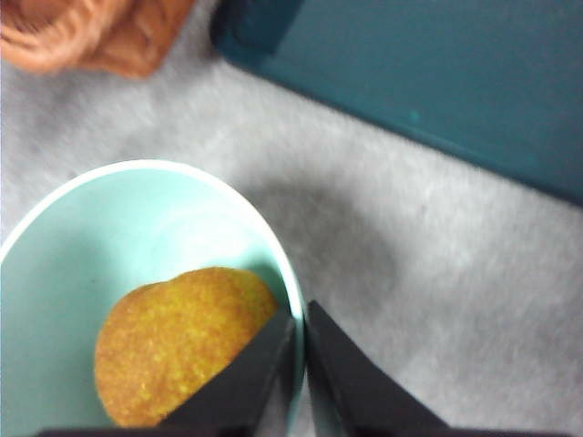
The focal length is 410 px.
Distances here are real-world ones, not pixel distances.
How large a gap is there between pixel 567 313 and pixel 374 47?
0.14 meters

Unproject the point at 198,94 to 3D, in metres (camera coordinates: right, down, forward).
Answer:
(-0.056, -0.068, 0.228)

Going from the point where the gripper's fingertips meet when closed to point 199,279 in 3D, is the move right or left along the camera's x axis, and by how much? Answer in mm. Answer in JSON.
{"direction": "left", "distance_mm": 33}

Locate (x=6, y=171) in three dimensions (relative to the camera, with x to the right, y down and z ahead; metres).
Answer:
(-0.185, -0.029, 0.261)

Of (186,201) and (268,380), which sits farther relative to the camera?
(186,201)

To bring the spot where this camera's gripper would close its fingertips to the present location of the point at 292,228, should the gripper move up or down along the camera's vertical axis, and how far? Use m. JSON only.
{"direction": "up", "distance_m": 0.024}

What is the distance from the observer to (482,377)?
152mm

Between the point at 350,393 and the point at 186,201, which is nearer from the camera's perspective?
the point at 350,393

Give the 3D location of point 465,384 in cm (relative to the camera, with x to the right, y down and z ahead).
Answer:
(6.2, 6.2, 15.3)

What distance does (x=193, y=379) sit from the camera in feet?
0.37

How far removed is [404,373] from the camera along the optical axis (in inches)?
6.30

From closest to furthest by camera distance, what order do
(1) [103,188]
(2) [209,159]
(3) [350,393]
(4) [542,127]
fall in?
1. (3) [350,393]
2. (1) [103,188]
3. (4) [542,127]
4. (2) [209,159]

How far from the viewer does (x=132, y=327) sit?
0.12m

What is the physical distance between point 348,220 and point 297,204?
0.085 ft

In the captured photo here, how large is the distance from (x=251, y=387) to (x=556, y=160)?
0.473ft

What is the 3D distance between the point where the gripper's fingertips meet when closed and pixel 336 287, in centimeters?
5.6

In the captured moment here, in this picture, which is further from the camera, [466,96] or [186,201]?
[466,96]

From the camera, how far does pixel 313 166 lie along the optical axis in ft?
0.64

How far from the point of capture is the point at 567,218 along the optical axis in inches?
6.13

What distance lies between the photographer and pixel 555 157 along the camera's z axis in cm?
15.8

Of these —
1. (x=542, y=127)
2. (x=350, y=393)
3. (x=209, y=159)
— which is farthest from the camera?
(x=209, y=159)

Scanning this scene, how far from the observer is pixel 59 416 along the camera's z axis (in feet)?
0.44

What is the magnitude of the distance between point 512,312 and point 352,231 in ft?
0.23

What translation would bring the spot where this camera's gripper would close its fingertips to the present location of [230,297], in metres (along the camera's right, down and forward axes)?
(-0.023, -0.004, 0.006)

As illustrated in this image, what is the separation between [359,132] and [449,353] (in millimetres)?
102

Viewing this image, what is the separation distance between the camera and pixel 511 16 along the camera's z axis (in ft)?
0.58
